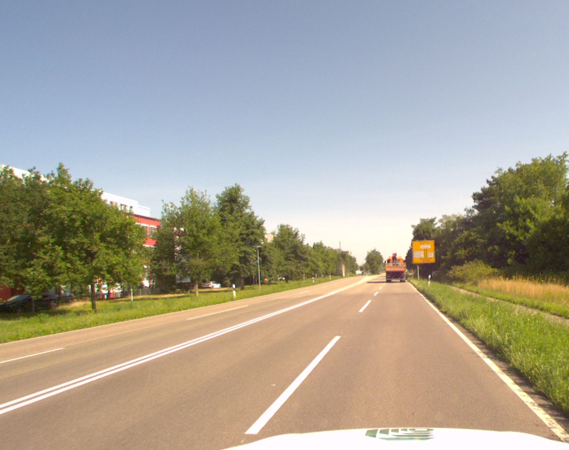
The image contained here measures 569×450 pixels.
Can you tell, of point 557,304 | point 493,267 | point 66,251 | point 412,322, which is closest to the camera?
point 412,322

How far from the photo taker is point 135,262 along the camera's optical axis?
110ft

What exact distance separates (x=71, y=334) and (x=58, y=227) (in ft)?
57.1

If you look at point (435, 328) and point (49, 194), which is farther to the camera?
point (49, 194)

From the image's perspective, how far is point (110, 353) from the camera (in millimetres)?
9626

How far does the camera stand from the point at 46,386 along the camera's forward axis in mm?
6806

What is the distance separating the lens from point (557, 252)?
30087 millimetres

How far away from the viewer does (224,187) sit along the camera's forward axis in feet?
205

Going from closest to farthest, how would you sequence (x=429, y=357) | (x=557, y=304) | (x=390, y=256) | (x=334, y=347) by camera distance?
(x=429, y=357)
(x=334, y=347)
(x=557, y=304)
(x=390, y=256)

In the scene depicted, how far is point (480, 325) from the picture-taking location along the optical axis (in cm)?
871

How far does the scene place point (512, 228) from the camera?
39139 millimetres

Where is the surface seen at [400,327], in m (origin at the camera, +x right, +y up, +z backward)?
(3.14, -2.73, -10.85)

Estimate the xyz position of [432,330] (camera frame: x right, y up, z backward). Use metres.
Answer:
(3.76, -2.63, -9.98)

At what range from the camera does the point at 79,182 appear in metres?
31.9

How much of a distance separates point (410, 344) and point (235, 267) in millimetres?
50152

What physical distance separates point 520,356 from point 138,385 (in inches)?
217

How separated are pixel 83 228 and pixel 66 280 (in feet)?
11.1

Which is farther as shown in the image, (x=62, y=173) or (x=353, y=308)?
(x=62, y=173)

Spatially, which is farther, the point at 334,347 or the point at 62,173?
the point at 62,173

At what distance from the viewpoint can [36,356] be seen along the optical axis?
1035 centimetres

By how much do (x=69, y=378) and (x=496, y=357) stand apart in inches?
271

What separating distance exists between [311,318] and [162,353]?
19.6ft

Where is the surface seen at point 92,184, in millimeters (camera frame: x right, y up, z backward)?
(-12038, 2401, -32709)
